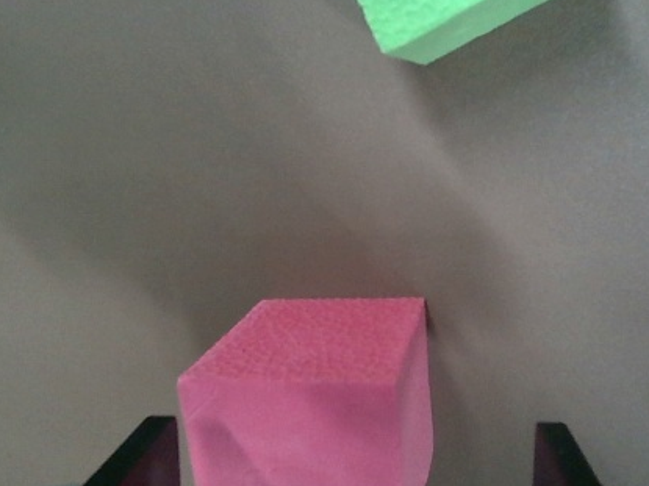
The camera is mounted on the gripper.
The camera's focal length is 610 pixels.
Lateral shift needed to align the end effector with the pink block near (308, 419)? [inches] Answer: left: 0.4 in
